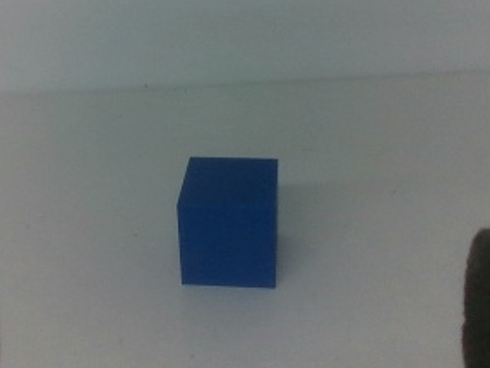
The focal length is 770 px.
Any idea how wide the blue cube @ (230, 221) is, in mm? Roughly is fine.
50 millimeters

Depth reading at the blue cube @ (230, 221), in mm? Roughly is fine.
395 millimeters

